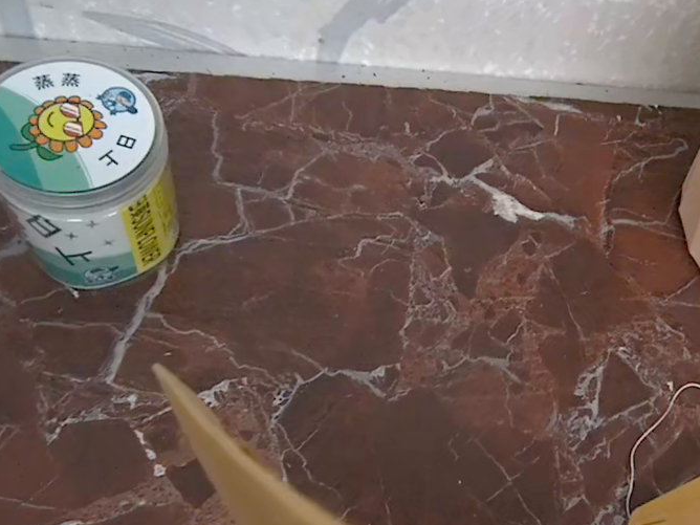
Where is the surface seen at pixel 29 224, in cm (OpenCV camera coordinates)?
(-15.4, -1.6, 39.9)

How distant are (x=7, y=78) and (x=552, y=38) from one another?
1.260 ft

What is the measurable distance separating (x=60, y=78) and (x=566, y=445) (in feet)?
1.11

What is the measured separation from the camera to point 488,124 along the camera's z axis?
0.54m

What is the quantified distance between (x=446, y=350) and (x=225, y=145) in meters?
0.20

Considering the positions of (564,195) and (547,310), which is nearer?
(547,310)

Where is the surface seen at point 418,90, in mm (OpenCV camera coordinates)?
(58, -122, 550)

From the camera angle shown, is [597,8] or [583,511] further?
[597,8]

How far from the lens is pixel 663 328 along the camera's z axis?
47.0cm

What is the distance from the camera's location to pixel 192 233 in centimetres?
46.6

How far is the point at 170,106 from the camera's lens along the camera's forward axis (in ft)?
1.68

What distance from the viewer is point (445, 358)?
441 mm

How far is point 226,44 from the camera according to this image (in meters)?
0.56

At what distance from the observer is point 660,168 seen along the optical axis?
0.55 m

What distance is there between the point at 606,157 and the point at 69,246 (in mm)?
379

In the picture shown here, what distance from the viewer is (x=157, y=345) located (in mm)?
428

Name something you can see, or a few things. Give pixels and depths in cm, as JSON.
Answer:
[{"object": "seed jar", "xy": [74, 182], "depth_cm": 37.3}]

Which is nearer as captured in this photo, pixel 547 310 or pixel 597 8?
pixel 547 310
